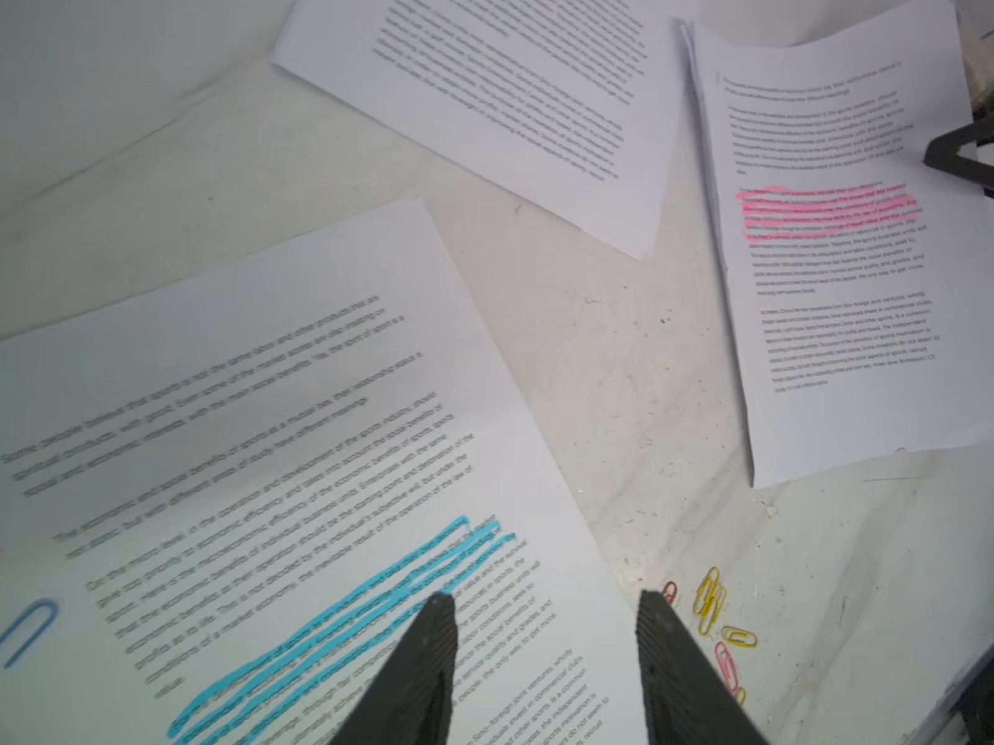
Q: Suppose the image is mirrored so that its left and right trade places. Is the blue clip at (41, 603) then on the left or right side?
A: Right
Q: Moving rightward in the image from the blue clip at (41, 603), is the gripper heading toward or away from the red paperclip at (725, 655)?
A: Toward
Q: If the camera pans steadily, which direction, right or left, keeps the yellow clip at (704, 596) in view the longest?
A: Right
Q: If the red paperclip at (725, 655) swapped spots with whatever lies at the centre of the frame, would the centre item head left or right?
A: Right
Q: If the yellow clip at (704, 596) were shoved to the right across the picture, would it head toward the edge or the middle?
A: The edge
